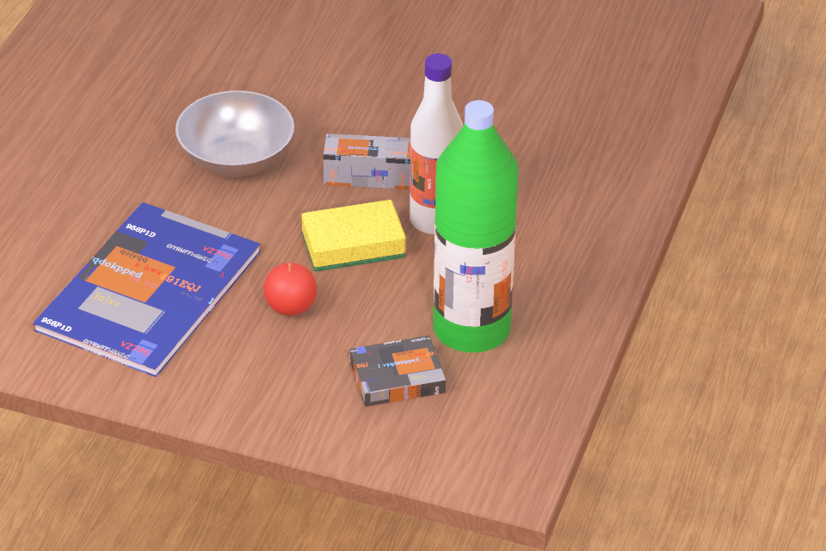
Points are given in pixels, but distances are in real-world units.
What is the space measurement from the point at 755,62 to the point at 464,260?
6.302 ft

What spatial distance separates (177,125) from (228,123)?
8.0 cm

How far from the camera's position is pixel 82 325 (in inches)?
112.77

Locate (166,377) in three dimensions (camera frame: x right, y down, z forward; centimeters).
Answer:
(-27.2, 11.2, 282.2)

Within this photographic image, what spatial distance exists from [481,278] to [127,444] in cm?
121.2

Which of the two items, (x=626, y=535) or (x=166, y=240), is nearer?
(x=166, y=240)

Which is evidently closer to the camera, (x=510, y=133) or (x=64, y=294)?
(x=64, y=294)

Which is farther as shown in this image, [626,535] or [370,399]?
[626,535]

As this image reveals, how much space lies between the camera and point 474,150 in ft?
8.820

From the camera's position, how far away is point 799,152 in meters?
4.381

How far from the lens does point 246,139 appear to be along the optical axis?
122.93 inches

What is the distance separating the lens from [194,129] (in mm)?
3106

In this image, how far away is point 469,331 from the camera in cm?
283.5

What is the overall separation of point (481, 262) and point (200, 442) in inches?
14.17

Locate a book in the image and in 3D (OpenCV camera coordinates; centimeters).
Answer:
(147,288), at (-30.2, 1.5, 291.1)

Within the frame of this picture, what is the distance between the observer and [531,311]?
9.537ft

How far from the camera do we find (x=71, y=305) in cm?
288.9

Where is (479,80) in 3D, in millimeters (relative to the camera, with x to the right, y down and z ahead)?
(84, -245, 3221)
